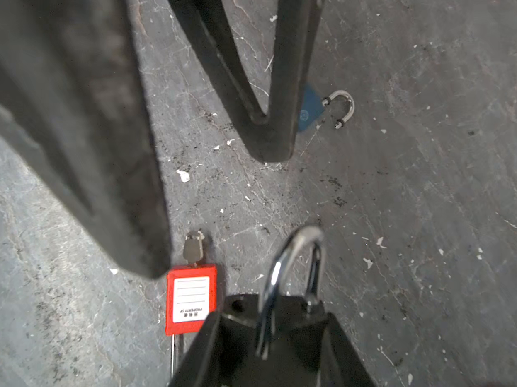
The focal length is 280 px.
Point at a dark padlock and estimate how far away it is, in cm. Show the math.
Position in the image: (273, 325)
Opposite edges: (222, 310), (325, 312)
Apparent size = √((325 − 222)² + (312 − 310)²) = 103 px
Actual size ≈ 3.1 cm
Distance from the camera = focal length × actual size / apparent size = 280 × 3.1 / 103 = 8.4 cm
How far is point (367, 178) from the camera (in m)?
0.297
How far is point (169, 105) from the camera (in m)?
0.258
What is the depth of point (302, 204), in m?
0.275
